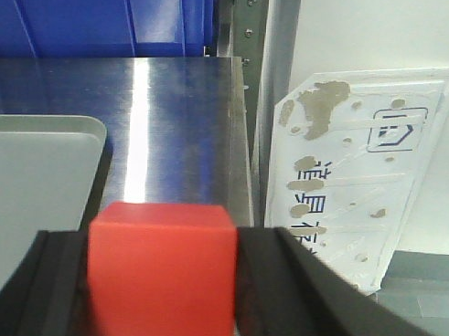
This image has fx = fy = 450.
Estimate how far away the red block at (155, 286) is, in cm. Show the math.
Actual size ≈ 3.1 cm
Endpoints: (89, 285), (233, 289)
Apparent size = √((233 - 89)² + (289 - 285)²) = 144 px
Depth = focal length × actual size / apparent size = 450 × 3.1 / 144 = 9.7 cm
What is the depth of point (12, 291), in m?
0.090
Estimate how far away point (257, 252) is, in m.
0.099
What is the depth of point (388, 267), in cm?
116.6
